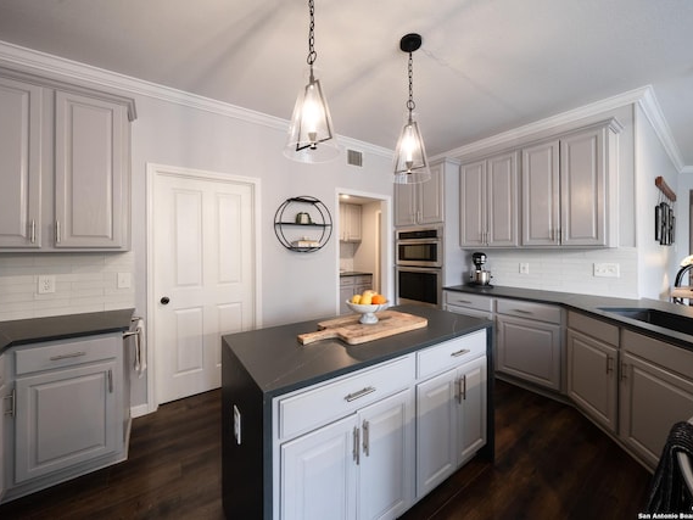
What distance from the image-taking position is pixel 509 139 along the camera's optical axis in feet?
11.1

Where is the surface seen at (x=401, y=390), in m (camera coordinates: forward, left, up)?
(1.36, -0.25, -0.60)

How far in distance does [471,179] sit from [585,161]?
3.53ft

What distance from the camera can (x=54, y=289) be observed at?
214 cm

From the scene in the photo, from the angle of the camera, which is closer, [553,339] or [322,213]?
[553,339]

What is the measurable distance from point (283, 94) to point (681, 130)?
442cm

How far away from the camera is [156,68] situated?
2276mm

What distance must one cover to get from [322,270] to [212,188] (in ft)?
4.55

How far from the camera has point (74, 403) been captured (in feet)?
5.59

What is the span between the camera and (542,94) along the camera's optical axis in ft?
8.36

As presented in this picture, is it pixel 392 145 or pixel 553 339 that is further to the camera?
pixel 392 145

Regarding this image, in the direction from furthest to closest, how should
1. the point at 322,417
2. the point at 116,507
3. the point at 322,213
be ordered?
the point at 322,213 → the point at 116,507 → the point at 322,417

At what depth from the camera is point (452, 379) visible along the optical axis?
1.58 m

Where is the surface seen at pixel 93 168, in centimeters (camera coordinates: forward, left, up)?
(196, 163, 59)

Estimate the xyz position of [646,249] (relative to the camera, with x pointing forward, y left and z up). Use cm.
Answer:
(267, -275, 10)

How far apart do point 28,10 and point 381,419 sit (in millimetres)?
2920

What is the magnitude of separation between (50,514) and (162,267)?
1.62m

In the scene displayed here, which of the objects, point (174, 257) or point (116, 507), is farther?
point (174, 257)

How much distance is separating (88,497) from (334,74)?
3.08 meters

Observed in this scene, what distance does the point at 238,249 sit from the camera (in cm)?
294

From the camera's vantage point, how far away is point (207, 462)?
1901 millimetres

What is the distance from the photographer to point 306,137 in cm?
142

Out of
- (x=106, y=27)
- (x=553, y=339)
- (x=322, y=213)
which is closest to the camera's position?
(x=106, y=27)
